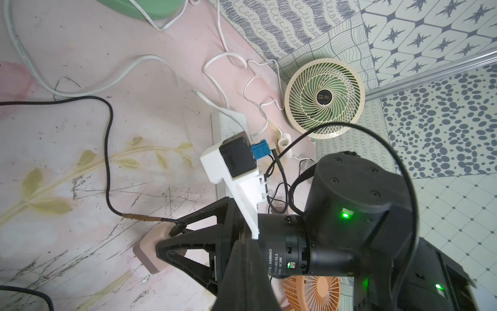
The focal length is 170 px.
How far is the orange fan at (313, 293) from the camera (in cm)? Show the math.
Actual size: about 13.1 cm
Edge pixels: (284, 293), (339, 293)
Size in the image = 339 - 284 = 55 px
Distance from the camera = focal length * actual size / size in the image = 170 * 13.1 / 55 = 40.5 cm
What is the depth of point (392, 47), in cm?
55.0
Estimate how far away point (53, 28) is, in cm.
20.6
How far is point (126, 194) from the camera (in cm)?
23.0
